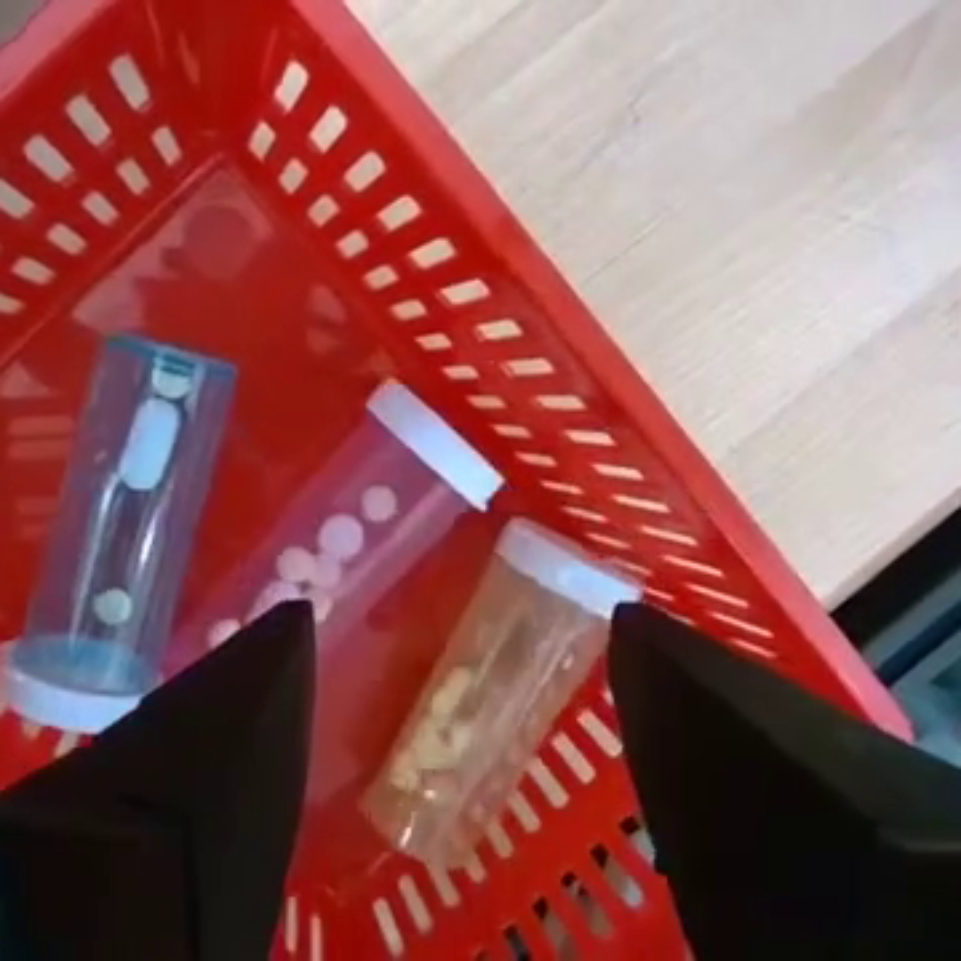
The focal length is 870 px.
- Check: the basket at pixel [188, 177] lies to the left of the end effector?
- Yes
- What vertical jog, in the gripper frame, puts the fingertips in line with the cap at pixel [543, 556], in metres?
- 0.027 m down.
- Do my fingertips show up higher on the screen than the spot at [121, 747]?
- Yes.
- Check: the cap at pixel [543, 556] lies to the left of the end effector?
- No
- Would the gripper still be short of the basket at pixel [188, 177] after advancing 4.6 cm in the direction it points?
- Yes
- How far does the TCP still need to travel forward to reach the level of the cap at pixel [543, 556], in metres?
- 0.086 m forward.
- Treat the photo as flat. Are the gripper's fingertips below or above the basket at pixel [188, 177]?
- Below.
